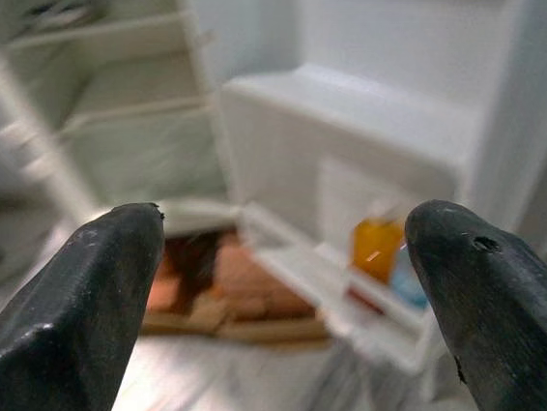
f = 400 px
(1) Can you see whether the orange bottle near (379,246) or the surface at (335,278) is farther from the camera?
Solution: The surface at (335,278).
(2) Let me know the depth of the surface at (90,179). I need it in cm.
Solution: 86.8 cm.
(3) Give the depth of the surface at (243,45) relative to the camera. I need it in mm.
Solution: 489 mm.
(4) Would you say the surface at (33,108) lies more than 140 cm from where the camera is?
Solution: No.
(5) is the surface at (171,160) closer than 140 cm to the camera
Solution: Yes.
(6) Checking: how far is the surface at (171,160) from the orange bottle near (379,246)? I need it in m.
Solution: 0.538 m.
